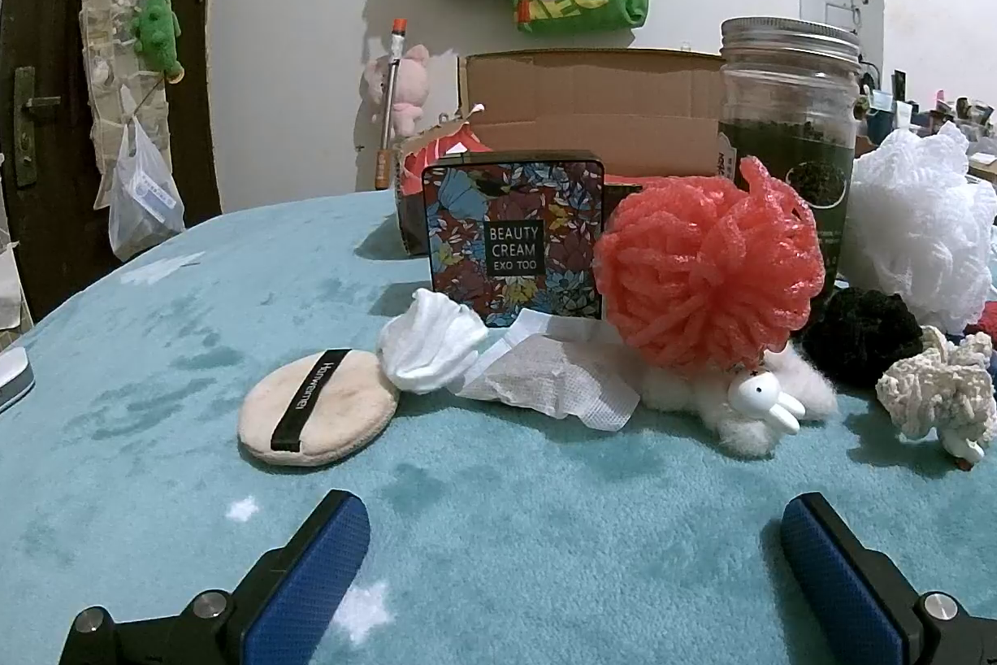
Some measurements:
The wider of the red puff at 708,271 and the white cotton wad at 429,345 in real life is the red puff.
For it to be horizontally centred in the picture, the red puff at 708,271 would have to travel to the left.
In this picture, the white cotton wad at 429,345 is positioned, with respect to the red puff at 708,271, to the left.
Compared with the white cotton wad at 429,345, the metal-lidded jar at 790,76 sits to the right in the photo.
